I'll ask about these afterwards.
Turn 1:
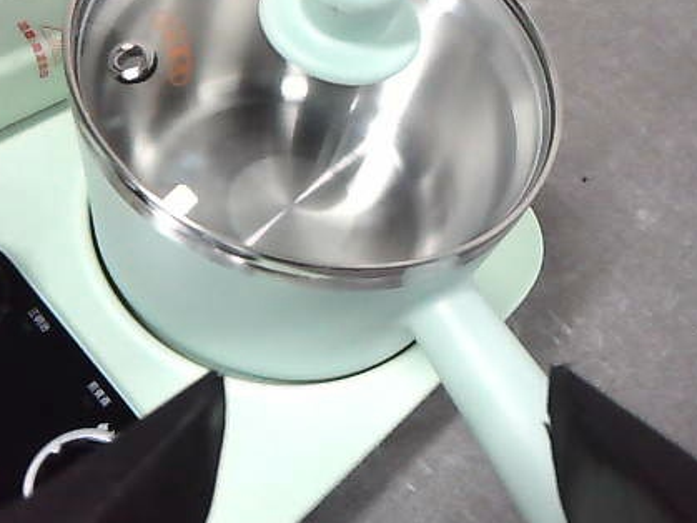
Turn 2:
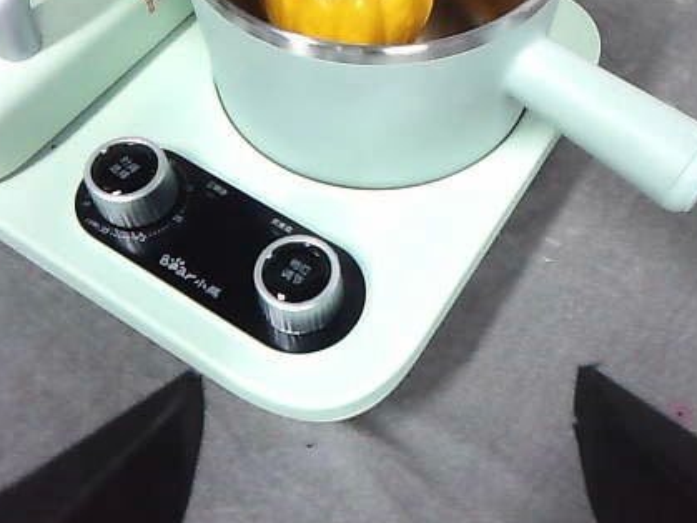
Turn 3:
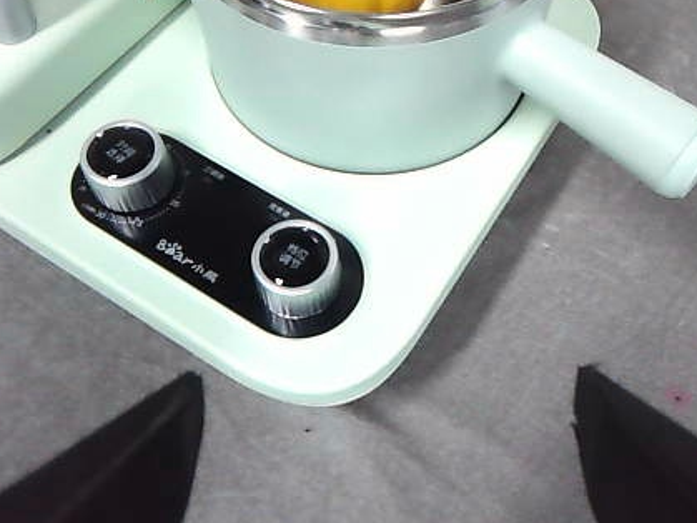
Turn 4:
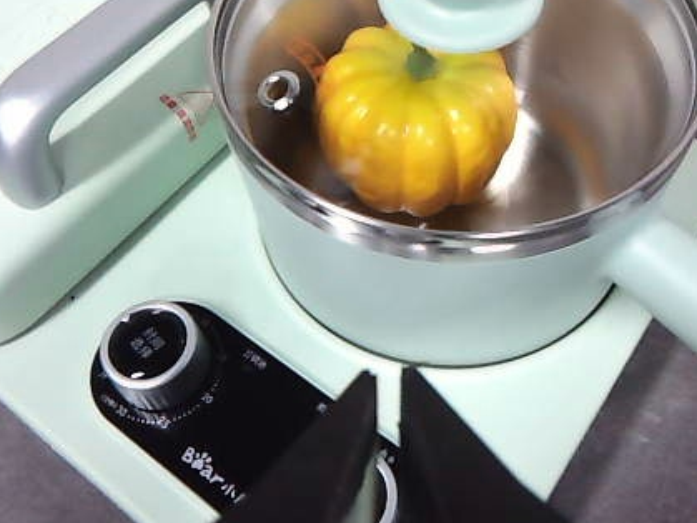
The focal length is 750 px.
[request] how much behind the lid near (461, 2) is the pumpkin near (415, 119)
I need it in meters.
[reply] 0.063
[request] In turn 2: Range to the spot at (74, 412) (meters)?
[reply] 0.338
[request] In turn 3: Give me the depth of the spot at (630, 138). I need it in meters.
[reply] 0.257
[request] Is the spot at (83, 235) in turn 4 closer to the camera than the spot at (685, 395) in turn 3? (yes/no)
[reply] Yes
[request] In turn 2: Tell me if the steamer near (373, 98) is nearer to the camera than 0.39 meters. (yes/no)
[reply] Yes
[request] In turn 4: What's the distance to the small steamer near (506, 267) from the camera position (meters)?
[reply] 0.208
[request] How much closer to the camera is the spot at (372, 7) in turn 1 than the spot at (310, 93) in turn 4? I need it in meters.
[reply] 0.084
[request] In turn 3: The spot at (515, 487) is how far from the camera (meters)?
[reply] 0.315
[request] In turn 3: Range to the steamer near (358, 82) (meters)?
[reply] 0.270
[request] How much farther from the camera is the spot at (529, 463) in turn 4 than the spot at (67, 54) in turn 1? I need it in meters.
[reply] 0.037
